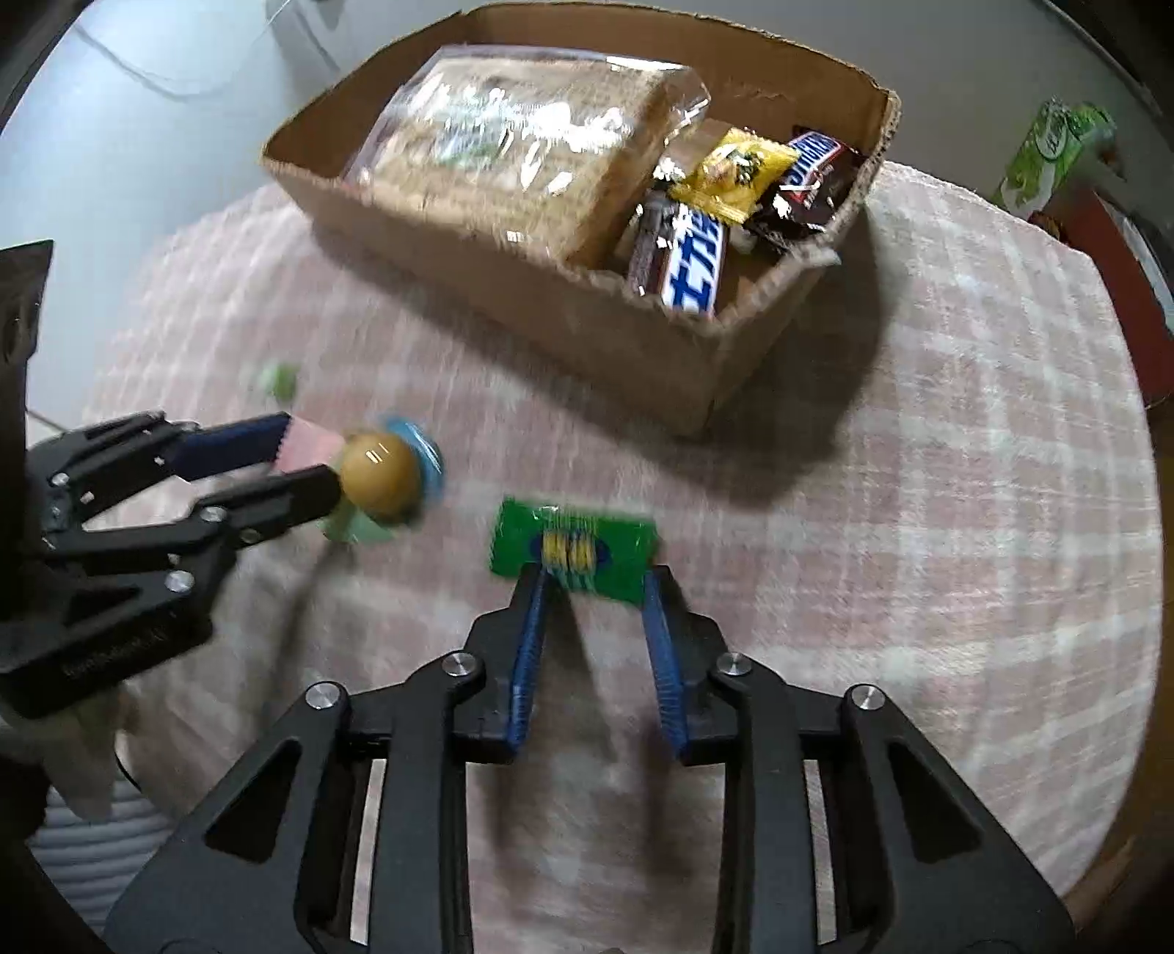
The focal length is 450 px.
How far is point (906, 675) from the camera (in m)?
0.103
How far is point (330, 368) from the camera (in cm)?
16.3
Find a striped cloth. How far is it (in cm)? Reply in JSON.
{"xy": [923, 505], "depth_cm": 11.8}
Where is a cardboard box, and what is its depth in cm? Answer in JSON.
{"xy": [666, 362], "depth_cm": 9.6}
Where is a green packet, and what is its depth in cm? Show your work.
Position in the image: (601, 555)
Endpoints: (494, 529), (649, 563)
Apparent size = sqrt((649 - 494)^2 + (563 - 529)^2) = 159 px
Physical size ≈ 4.7 cm
Distance = focal length * physical size / apparent size = 450 * 4.7 / 159 = 13.3 cm
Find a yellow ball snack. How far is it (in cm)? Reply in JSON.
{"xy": [727, 183], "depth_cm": 12.1}
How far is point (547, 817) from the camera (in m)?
0.105
